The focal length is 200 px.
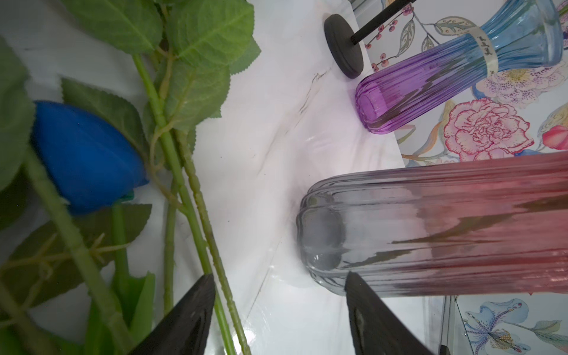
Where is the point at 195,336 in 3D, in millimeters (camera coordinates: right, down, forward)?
(-34, 62, 80)

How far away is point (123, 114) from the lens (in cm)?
9.6

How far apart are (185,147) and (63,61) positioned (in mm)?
69

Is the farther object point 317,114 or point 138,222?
point 317,114

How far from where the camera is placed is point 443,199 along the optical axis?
0.403 feet

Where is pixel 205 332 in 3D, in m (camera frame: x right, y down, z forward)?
(-0.032, 0.063, 0.085)

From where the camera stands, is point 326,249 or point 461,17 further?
point 461,17

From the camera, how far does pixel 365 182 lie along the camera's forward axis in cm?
15.8

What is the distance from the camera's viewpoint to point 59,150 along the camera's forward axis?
0.236ft

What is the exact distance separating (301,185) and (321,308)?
0.111 m

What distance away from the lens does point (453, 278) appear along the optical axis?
12.2 cm

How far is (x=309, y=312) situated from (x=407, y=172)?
138mm

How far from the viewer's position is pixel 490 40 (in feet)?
0.813

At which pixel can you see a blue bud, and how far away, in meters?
(86, 156), 0.075 meters

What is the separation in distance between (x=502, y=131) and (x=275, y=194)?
548 millimetres

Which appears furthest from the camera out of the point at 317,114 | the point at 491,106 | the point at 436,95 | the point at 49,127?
the point at 491,106

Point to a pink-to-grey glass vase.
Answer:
(430,227)

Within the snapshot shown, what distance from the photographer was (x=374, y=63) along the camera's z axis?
0.558m

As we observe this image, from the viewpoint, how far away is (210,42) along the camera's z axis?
0.099m
